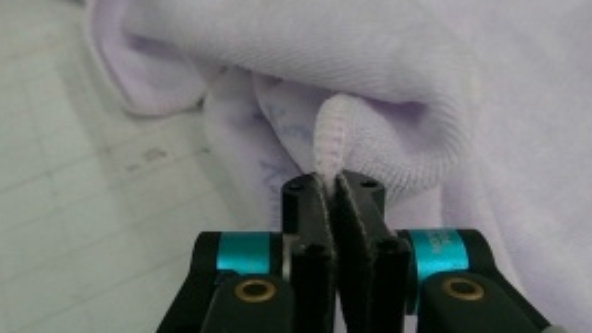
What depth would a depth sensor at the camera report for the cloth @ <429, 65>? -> Estimated at 13.5 cm.
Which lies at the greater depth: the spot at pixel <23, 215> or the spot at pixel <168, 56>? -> The spot at pixel <168, 56> is the farther one.
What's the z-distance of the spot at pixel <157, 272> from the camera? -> Somewhere near 15.3 cm.
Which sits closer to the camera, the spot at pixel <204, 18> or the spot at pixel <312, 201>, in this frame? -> The nearer one is the spot at pixel <312, 201>.
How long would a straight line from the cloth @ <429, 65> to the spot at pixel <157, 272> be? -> About 10.4 cm.
